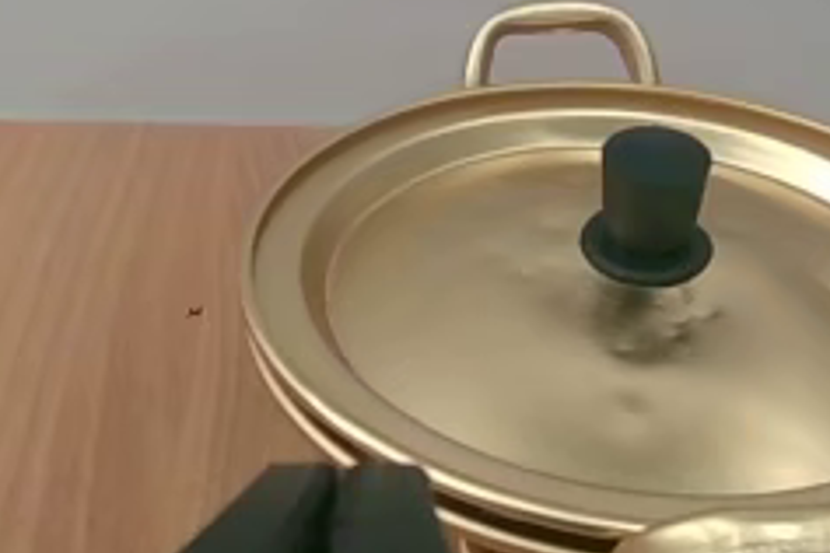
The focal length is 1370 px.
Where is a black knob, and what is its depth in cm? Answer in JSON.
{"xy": [642, 239], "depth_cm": 28.1}
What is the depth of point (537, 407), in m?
0.251
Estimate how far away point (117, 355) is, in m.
0.373
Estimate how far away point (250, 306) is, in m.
0.270
